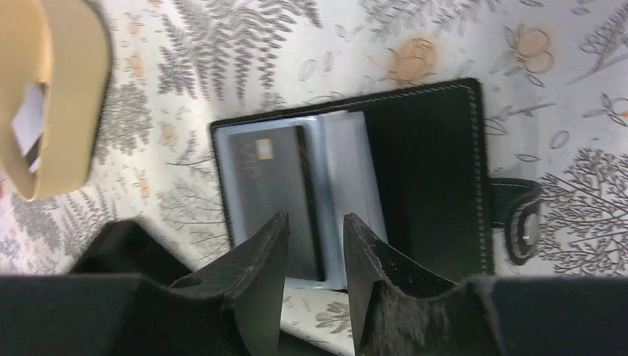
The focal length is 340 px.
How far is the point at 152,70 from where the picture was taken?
0.246 metres

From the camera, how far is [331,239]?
0.180 m

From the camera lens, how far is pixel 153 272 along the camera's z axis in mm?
136

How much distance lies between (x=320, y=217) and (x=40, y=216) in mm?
422

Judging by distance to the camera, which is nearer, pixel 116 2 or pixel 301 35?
pixel 301 35

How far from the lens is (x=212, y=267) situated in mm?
87

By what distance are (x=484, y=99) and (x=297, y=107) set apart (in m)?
0.090

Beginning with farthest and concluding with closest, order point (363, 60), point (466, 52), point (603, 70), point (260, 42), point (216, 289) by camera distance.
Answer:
1. point (260, 42)
2. point (363, 60)
3. point (466, 52)
4. point (603, 70)
5. point (216, 289)

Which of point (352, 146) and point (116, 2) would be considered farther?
point (116, 2)

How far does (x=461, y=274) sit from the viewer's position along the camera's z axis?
148 millimetres

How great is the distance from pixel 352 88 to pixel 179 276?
0.116 m

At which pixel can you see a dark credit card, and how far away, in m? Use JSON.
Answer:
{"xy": [264, 181], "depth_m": 0.190}

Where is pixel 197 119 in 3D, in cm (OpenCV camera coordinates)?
(-7.8, -4.0, 23.0)

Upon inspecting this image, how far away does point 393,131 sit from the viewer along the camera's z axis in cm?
15.1

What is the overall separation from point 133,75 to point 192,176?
0.093 m

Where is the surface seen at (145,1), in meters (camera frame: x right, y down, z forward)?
(-0.116, -0.122, 0.235)

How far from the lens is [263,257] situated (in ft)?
0.302

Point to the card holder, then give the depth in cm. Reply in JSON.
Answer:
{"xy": [429, 166], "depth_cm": 14.6}

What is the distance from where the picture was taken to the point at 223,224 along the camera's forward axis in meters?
0.236
